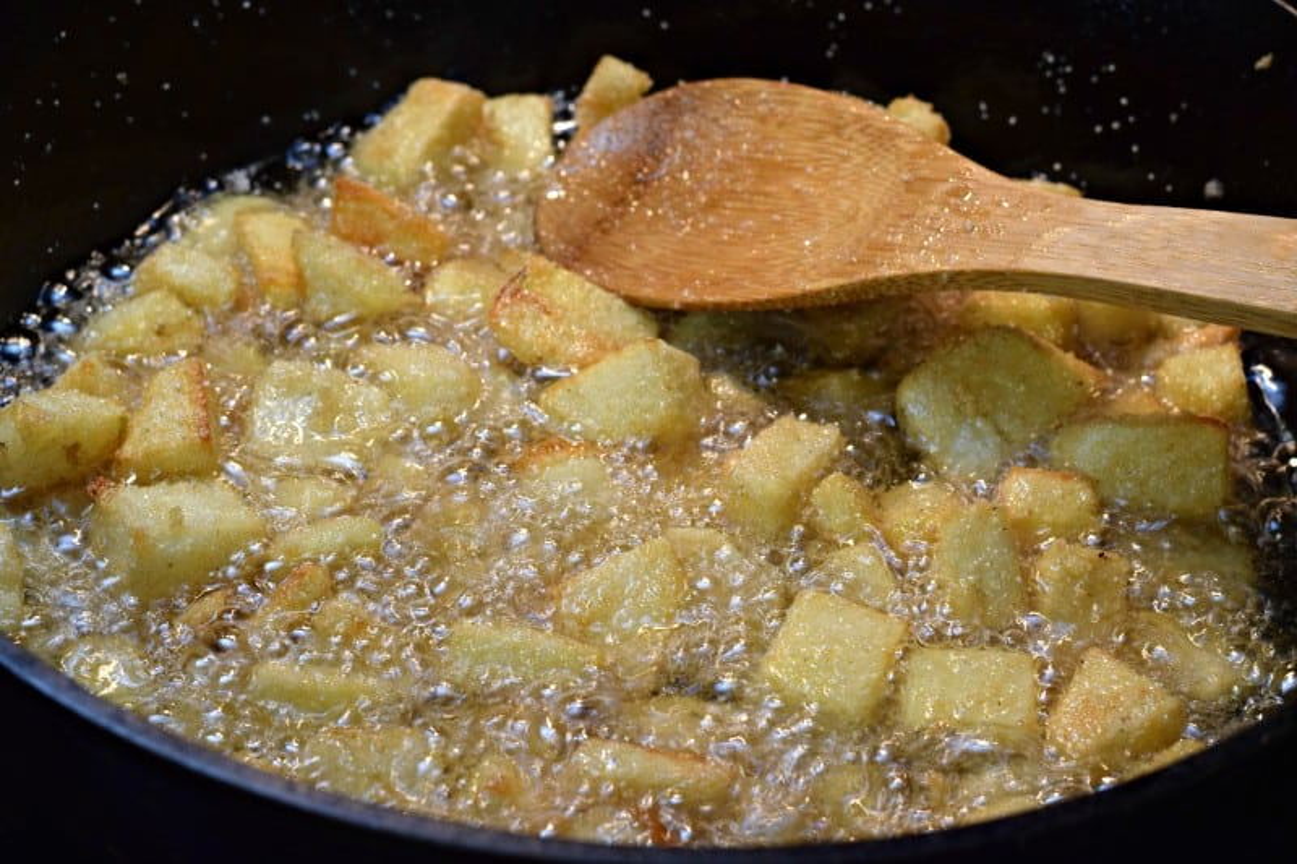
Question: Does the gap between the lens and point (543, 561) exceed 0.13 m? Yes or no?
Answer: yes

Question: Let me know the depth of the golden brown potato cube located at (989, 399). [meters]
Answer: roughly 0.331 m

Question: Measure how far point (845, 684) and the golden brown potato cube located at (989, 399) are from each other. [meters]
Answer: roughly 0.063 m

